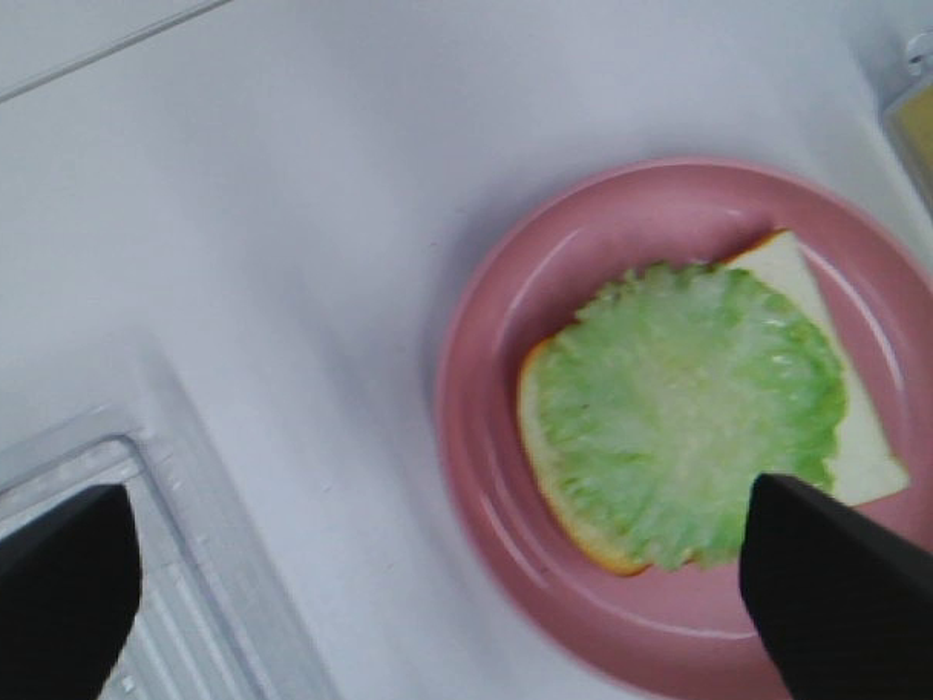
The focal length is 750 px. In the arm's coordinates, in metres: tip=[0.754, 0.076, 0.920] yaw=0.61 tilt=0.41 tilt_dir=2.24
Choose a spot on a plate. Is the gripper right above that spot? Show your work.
Plate: pixel (673, 634)
Going straight down, the gripper lands at: (441, 437)
Gap right in the picture ≈ 0.093 m
Gap up in the picture ≈ -0.077 m
Picture right, in the arm's axes = (cos(yaw), sin(yaw)) = (cos(0.61), sin(0.61)) = (0.820, 0.573)
Picture up, in the arm's axes = (-sin(yaw), cos(yaw)) = (-0.573, 0.820)
Move = gap right × picture right + gap up × picture up = 0.093 × (0.820, 0.573) + (-0.077) × (-0.573, 0.820) = (0.120, -0.010) m
Target = tip + move = (0.754, 0.076) + (0.120, -0.010) = (0.874, 0.066) m
Length of the move = √(0.120² + (-0.010)²) = 0.120 m
Lined up (within 0.02 m)? 0.120 ≥ 0.02, so no
